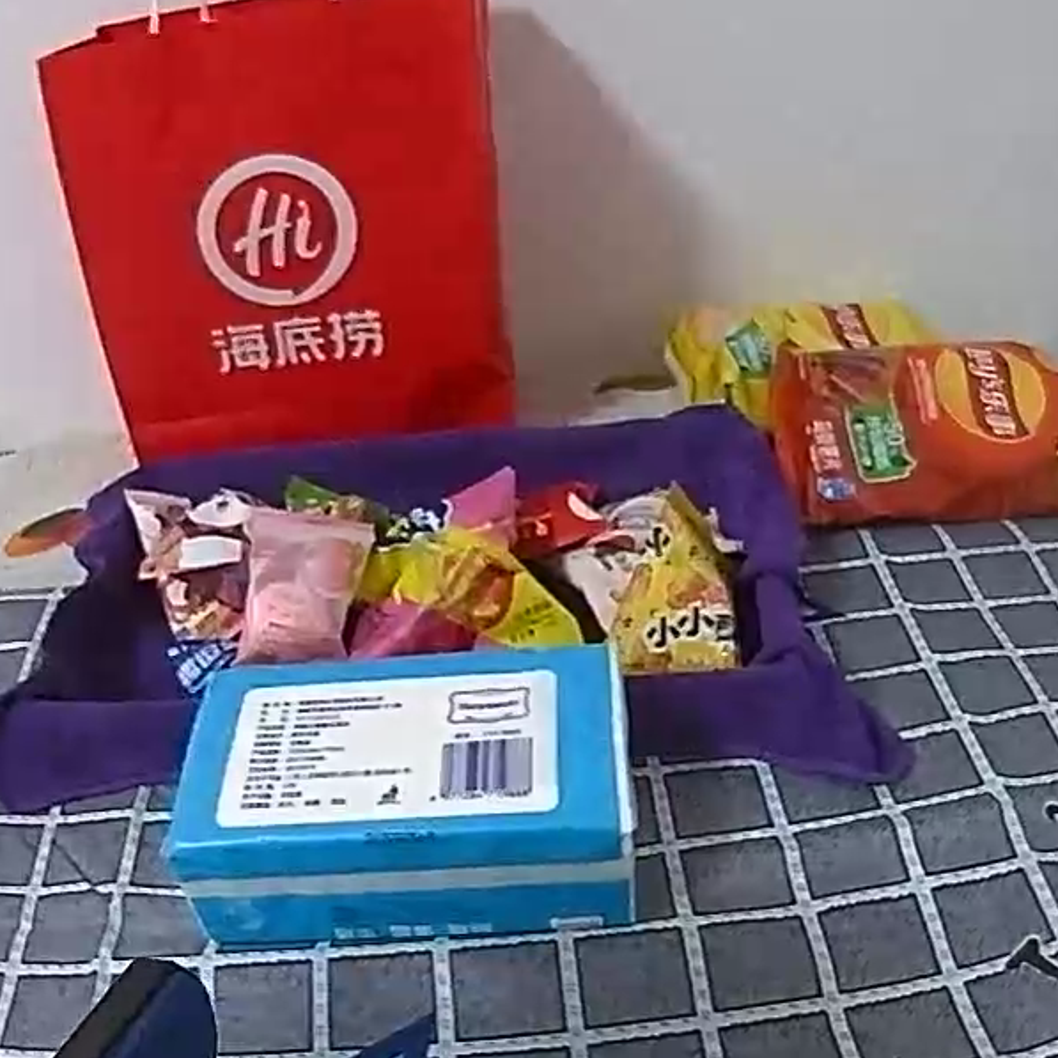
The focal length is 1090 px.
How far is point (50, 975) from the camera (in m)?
0.345
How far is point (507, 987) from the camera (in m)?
0.353
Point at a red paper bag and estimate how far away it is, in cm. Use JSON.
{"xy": [279, 176], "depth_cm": 48.4}
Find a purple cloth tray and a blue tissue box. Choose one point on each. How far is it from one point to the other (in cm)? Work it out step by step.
Purple cloth tray: pixel (91, 720), depth ≈ 40.4 cm
Blue tissue box: pixel (445, 793), depth ≈ 34.5 cm
Difference across the image ≈ 16.8 cm
Depth difference = 40.4 - 34.5 = 5.9 cm
Total distance = √(difference across the image² + depth difference²) = √(16.8² + 5.9²) = 17.8 cm
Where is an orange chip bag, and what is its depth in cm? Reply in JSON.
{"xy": [947, 424], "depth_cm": 55.4}
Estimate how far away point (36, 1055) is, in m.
0.318
